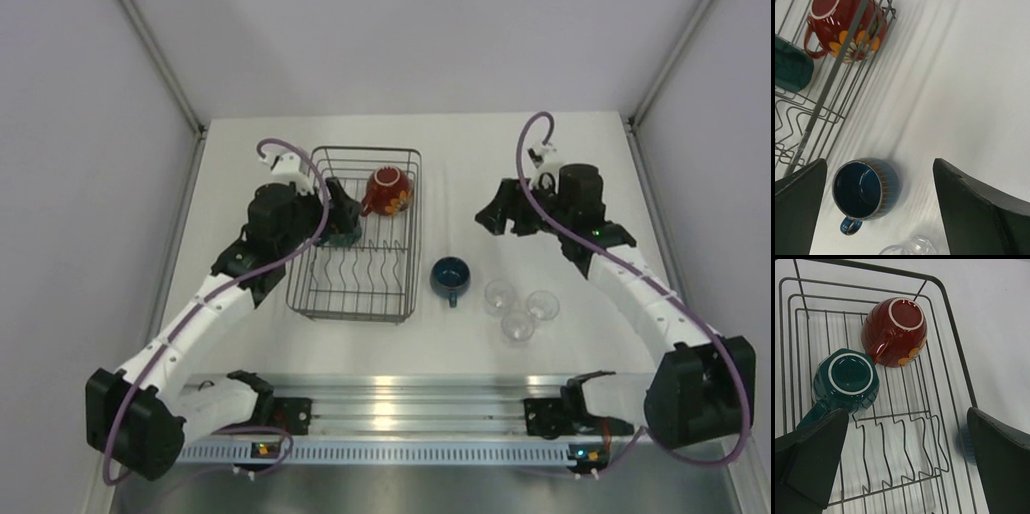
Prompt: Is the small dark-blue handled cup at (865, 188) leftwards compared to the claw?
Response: yes

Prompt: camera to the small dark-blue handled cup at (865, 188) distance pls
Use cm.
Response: roughly 33.4 cm

